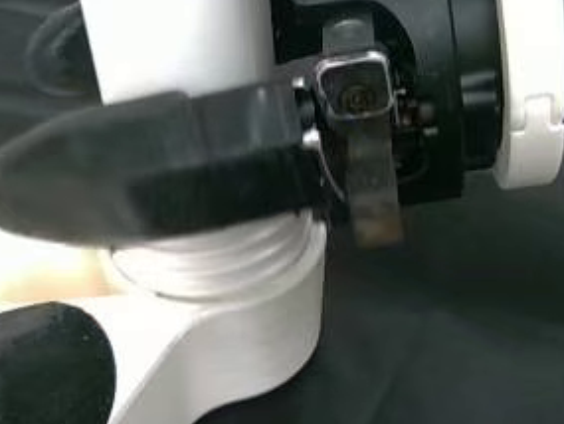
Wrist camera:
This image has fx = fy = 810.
Question: Compared with the surface at (x=109, y=290), is the surface at (x=416, y=347) farther from the camera?
Answer: yes

Question: Compared with the surface at (x=200, y=339), is the surface at (x=335, y=16) farther from the camera?
Answer: no

Question: Compared with the surface at (x=282, y=290), is the surface at (x=315, y=141) farther from the camera?
Answer: no

Question: What's the range from the camera to the surface at (x=503, y=111)?
Answer: 142 millimeters

Question: How far from the surface at (x=282, y=290) is the surface at (x=109, y=290)?
Answer: 41 millimeters

